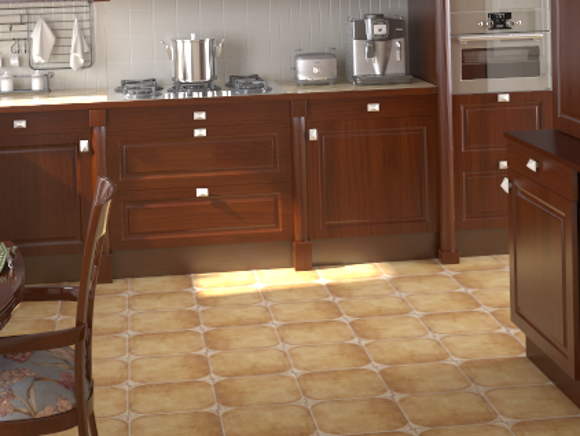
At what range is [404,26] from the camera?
573 cm

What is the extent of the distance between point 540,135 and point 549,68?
1.61 meters

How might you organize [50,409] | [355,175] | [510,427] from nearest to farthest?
[50,409] → [510,427] → [355,175]

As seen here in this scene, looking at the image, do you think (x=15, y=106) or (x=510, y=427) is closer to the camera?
(x=510, y=427)

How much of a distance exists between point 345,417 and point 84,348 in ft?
4.83

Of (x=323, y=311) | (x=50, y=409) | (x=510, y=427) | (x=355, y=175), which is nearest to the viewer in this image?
(x=50, y=409)

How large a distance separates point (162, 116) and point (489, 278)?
161 centimetres

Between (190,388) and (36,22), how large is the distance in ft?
7.78

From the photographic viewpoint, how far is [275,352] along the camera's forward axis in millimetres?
4537

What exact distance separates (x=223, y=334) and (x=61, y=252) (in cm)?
111

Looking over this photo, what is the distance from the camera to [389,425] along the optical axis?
3845 mm

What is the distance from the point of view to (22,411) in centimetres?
257

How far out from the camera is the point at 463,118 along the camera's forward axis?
18.5 ft

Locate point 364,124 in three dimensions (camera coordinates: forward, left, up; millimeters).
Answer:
(5575, -343, 426)

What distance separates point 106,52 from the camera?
19.4 feet

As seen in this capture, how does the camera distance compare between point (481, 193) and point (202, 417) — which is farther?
point (481, 193)

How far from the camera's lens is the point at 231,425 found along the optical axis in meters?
3.88

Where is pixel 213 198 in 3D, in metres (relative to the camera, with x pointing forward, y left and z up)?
(5.56, 0.35, 0.09)

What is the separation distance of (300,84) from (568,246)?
2277 mm

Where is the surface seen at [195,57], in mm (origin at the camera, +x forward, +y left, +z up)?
(5594, 437, 740)

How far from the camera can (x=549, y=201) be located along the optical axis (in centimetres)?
387

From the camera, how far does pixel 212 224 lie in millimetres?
5579

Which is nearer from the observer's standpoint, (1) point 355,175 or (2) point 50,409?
(2) point 50,409
